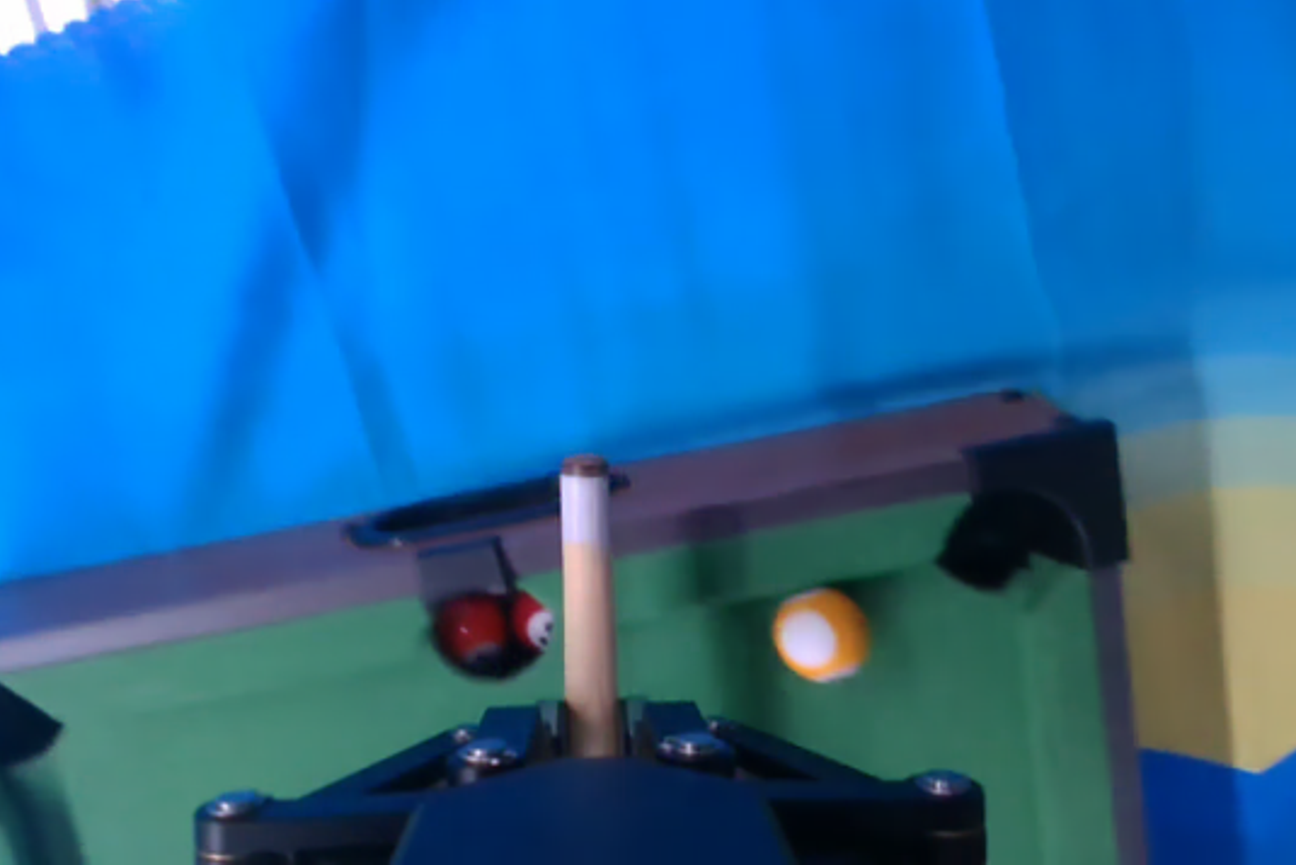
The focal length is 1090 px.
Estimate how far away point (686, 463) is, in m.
0.348
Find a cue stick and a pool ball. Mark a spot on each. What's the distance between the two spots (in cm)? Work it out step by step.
Cue stick: at (585, 473), depth ≈ 18.0 cm
Pool ball: at (822, 633), depth ≈ 30.1 cm
Difference in the image plane ≈ 8.0 cm
Depth difference = 30.1 − 18.0 = 12.1 cm
Distance = √(difference in the image plane² + depth difference²) = √(8.0² + 12.1²) = 14.5 cm
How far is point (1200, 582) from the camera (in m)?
0.377
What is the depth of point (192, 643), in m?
0.304
